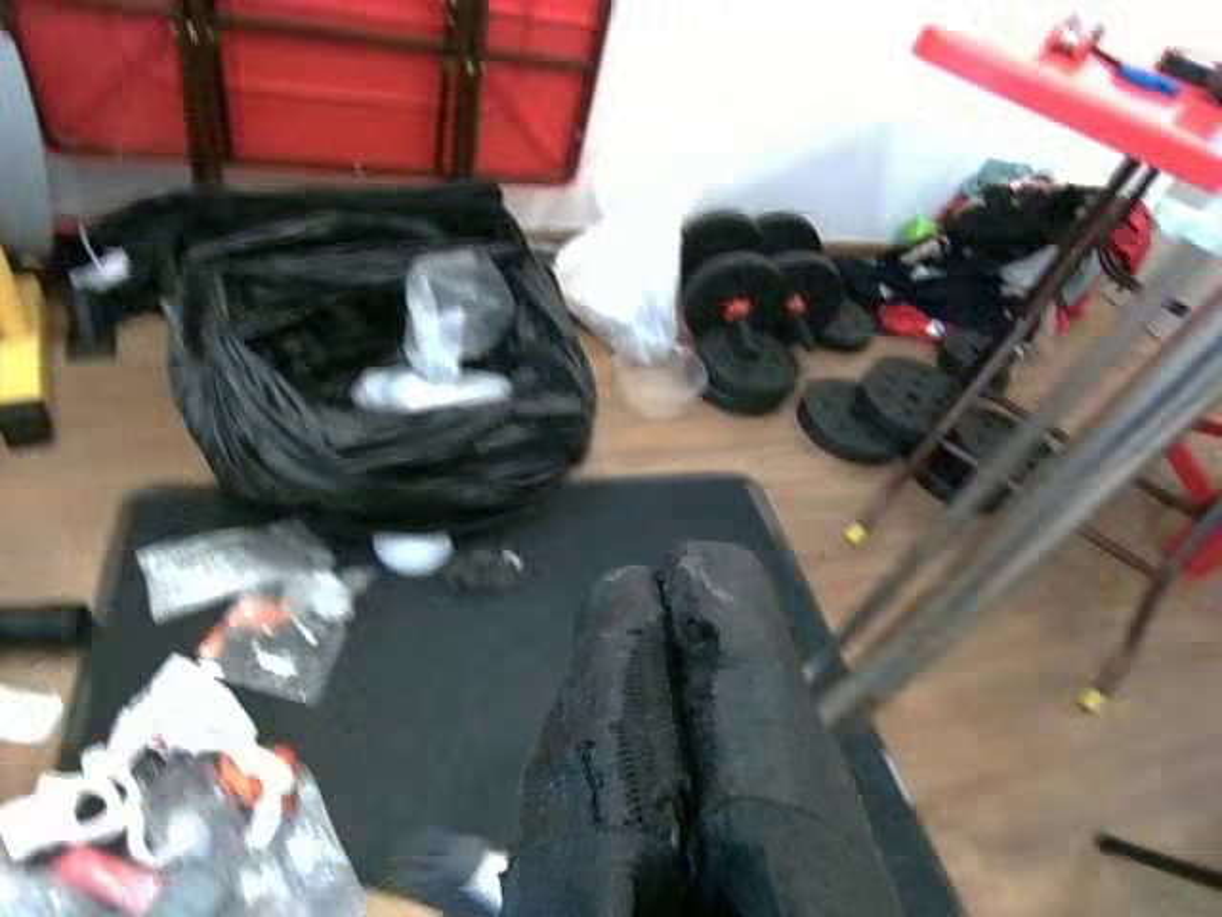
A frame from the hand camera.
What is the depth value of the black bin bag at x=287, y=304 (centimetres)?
Roughly 89.6 centimetres.
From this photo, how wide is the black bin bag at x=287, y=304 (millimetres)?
I'd estimate 456 millimetres.
